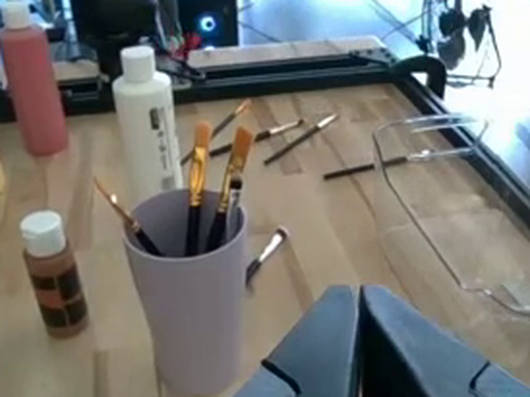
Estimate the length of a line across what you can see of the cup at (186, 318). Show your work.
Physical span ≈ 14.2 cm
Edges: (186, 190), (186, 394)
Span in the image = 394 − 190 = 204 px
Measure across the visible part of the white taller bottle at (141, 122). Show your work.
Physical span ≈ 4.5 cm
Edges: (121, 127), (172, 117)
Span in the image = √((172 − 121)² + (127 − 117)²) = 52 px
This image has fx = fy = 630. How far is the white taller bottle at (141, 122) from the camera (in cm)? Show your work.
Distance = focal length × physical span / span in the image = 630 × 4.5 / 52 = 54.5 cm
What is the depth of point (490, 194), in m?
0.653
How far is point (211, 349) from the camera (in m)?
0.418
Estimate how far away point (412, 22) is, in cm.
336.5
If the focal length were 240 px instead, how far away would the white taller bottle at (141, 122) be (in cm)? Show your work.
Distance = focal length × physical span / span in the image = 240 × 4.5 / 52 = 20.8 cm
